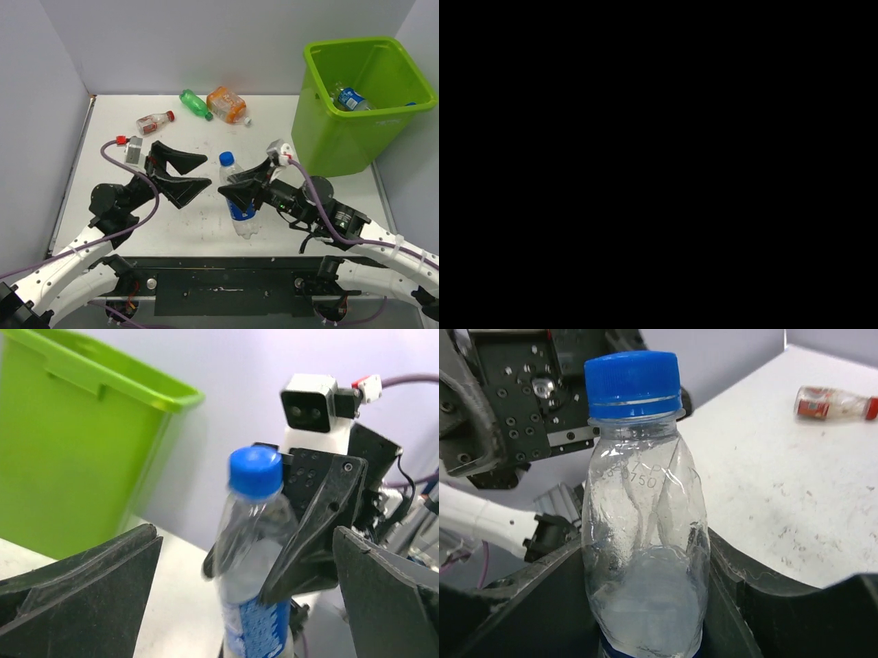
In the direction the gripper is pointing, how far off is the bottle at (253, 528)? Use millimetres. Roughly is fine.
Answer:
14
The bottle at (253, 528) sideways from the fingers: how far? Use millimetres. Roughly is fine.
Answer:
4 right
